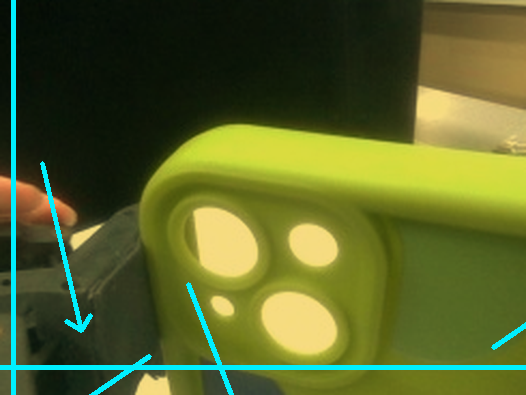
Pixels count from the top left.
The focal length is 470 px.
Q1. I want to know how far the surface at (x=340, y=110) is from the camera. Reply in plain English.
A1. Roughly 1.5 meters from the viewpoint.

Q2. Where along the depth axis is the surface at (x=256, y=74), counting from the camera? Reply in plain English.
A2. The depth is 1.2 meters.

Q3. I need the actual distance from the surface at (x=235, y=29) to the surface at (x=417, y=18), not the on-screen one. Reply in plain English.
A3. Just about 0.5 meters.

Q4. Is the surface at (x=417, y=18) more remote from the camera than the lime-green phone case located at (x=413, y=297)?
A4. Yes.

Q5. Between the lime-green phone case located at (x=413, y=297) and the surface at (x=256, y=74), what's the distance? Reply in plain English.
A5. Roughly 1.2 meters in a straight line.

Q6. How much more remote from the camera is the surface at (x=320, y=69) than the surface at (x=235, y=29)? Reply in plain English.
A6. Looks like 0.3 meters.

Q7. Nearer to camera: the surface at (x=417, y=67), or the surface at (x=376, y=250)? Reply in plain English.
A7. The surface at (x=376, y=250), I think.

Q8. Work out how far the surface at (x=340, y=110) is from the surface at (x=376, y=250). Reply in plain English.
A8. Roughly 1.5 meters in a straight line.

